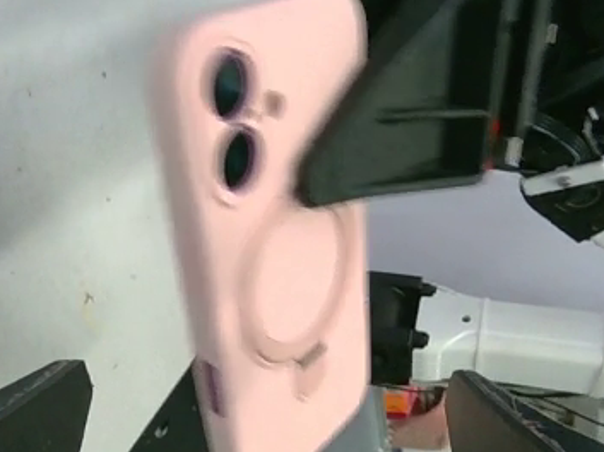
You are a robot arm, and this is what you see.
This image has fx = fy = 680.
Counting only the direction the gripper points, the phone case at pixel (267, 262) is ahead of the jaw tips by 4 cm.
